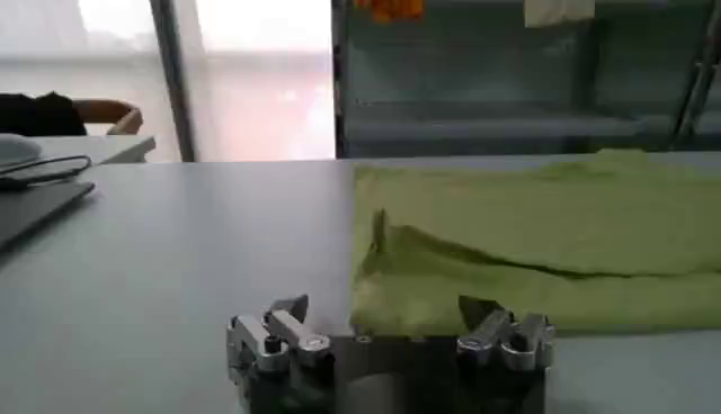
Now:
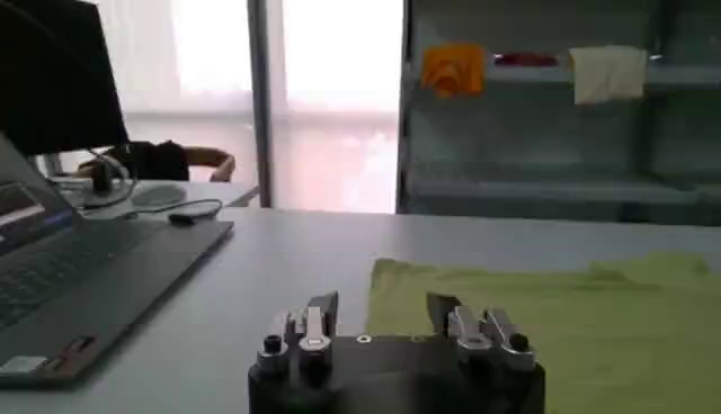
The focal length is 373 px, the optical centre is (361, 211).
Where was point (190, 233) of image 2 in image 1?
[19, 201]
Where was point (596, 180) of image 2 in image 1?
[544, 114]
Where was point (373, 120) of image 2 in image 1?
[304, 59]
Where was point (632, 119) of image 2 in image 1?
[577, 48]
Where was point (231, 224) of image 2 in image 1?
[90, 186]
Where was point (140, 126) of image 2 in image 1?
[10, 75]
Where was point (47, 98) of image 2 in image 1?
out of view
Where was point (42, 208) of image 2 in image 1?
out of view
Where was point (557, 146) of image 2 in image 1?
[502, 81]
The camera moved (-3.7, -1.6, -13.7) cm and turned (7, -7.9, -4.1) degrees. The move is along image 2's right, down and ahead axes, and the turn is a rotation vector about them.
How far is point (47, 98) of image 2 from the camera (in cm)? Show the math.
Same point in image 1: out of view, so can't triangulate
Depth by eye: about 77.2 cm
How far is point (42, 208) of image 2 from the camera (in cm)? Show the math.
Same point in image 1: out of view, so can't triangulate
Depth by eye: about 54.1 cm
